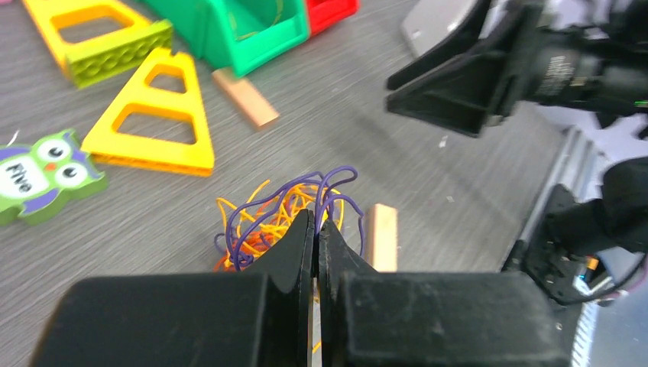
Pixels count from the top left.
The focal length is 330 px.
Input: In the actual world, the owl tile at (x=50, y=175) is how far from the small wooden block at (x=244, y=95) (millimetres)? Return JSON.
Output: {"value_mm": 173}
